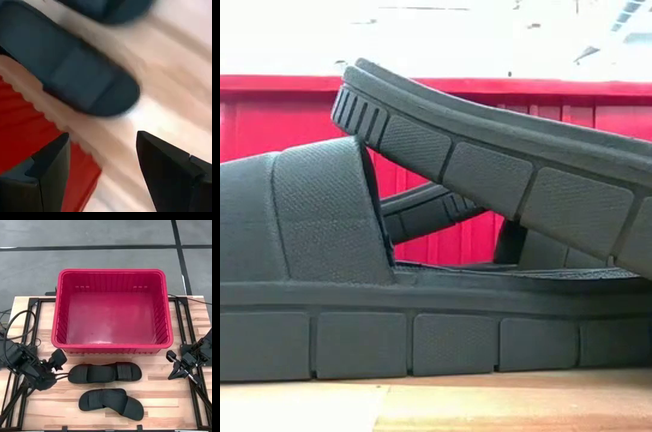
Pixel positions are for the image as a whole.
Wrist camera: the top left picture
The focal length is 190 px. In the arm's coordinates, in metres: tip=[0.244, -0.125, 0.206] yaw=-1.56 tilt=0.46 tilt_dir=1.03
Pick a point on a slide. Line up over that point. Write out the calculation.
Slide: at (57, 59)
Spot straight below the gripper: (146, 104)
Error right in the image ≈ -0.119 m
Error up in the image ≈ 0.069 m
Image right, in the arm's axes = (cos(yaw), sin(yaw)) = (cos(-1.56), sin(-1.56)) = (0.011, -1.000)
Image up, in the arm's axes = (-sin(yaw), cos(yaw)) = (1.000, 0.011)
Move = error right × image right + error up × image up = -0.119 × (0.011, -1.000) + 0.069 × (1.000, 0.011) = (0.068, 0.120) m
Target = tip + move = (0.244, -0.125) + (0.068, 0.120) = (0.312, -0.005) m
Distance to move = √(0.068² + 0.120²) = 0.138 m
Lined up already (within 0.02 m)? 0.138 ≥ 0.02, so no
